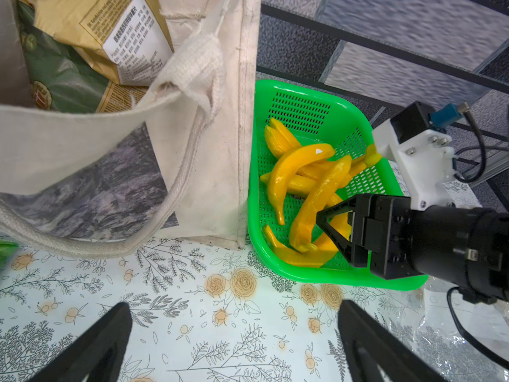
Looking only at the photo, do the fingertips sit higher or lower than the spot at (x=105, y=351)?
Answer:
The fingertips are higher in the photo.
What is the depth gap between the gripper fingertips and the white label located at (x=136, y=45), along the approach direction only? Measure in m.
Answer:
Close to 0.161 m.
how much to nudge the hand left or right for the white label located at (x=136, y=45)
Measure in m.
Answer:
Just about 0.084 m left.
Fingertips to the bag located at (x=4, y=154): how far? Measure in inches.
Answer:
Approximately 4.3 in.
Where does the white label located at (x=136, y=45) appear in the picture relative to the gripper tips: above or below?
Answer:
In the picture, the white label located at (x=136, y=45) is above the gripper tips.
